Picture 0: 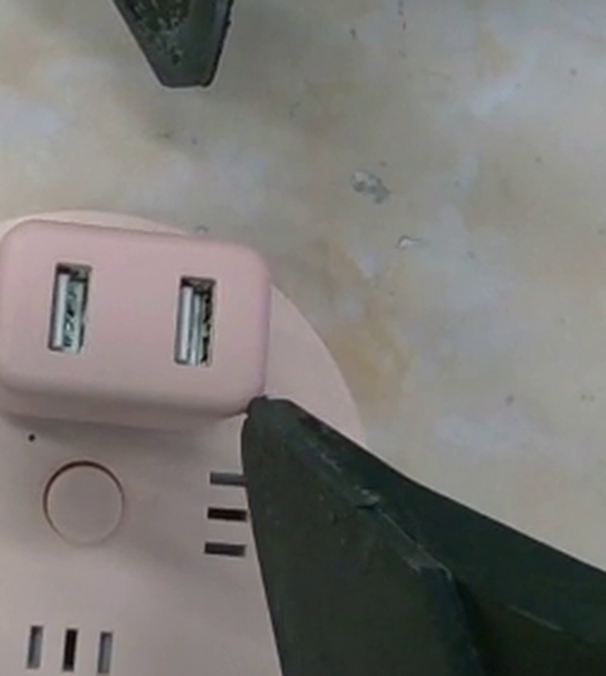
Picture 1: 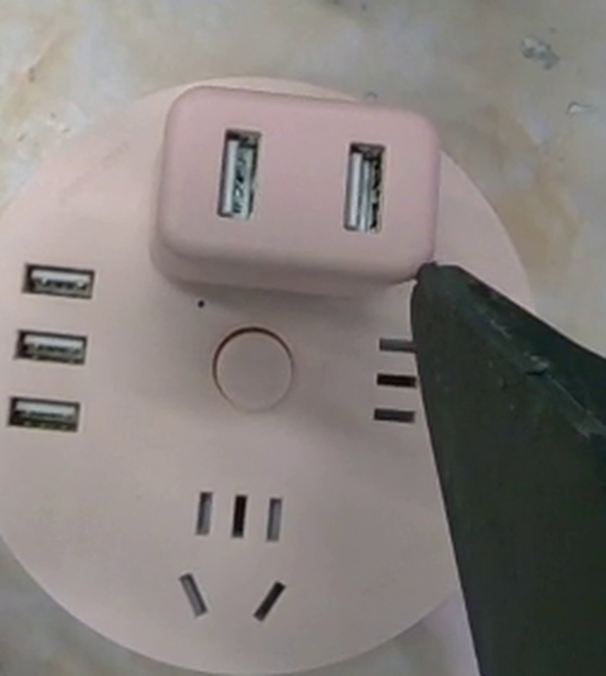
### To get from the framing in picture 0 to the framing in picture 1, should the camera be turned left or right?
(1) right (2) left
2

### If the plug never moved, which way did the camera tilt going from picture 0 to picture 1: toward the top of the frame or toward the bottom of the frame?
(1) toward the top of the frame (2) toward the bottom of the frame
2

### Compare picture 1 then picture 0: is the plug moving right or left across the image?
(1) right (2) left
2

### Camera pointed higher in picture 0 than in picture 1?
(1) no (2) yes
2

